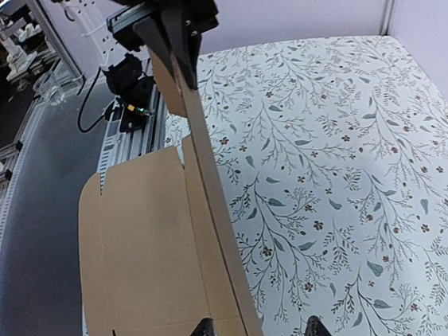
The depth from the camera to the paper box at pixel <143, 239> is 17.5 in.
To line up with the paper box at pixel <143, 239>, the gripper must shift left.
